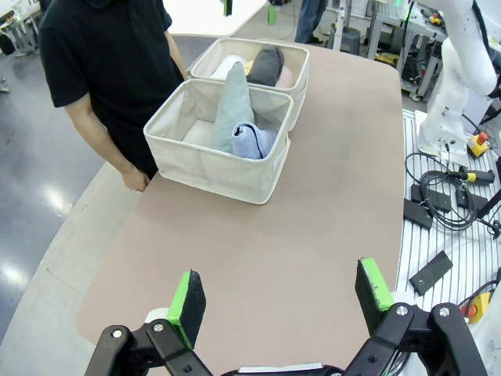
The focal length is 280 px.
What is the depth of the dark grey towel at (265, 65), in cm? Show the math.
Physical size ~ 7.6 cm
Endpoints: (254, 60), (280, 72)
Size in the image = sqrt((280 - 254)**2 + (72 - 60)**2) = 29 px
Depth = focal length * physical size / size in the image = 280 * 7.6 / 29 = 73.4 cm
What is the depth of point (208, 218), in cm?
59.9
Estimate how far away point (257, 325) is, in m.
0.475
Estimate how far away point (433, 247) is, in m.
0.688
